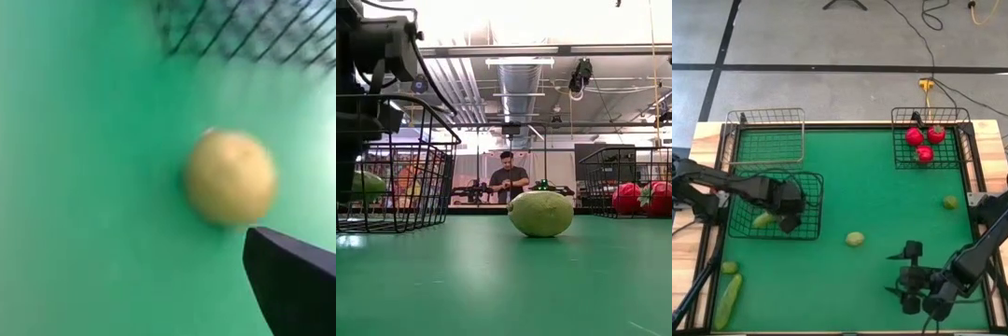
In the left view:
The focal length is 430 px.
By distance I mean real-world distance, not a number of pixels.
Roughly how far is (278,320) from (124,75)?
0.253m

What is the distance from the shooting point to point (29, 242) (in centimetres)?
22.4

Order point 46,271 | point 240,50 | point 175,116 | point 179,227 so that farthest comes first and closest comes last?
point 240,50
point 175,116
point 179,227
point 46,271

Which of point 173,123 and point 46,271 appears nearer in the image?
point 46,271

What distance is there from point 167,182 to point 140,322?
0.093 metres

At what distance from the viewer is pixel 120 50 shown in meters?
0.342

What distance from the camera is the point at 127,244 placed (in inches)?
9.66

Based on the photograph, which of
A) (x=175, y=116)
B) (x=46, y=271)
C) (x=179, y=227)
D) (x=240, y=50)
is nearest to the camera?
(x=46, y=271)

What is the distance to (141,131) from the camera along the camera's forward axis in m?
0.299

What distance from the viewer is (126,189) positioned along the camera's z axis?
26.7 centimetres

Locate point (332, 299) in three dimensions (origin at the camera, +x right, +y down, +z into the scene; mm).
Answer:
(29, 24, 87)

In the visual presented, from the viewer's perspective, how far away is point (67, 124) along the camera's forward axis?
11.03 inches

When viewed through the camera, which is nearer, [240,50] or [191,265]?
[191,265]

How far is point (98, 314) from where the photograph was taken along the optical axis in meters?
0.216

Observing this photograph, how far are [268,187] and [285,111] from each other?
12.2cm

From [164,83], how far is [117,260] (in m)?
0.152

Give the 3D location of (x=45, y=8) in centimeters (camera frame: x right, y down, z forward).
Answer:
(-9.9, -13.1, 34.2)

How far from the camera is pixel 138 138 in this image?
29.5 centimetres

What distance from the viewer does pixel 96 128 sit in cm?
28.7

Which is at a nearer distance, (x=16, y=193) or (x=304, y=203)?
(x=16, y=193)

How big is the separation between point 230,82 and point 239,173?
0.420ft

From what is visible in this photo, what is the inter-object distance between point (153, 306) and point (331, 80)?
270 mm

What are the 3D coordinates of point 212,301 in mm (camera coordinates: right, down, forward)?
(23, 73, 245)
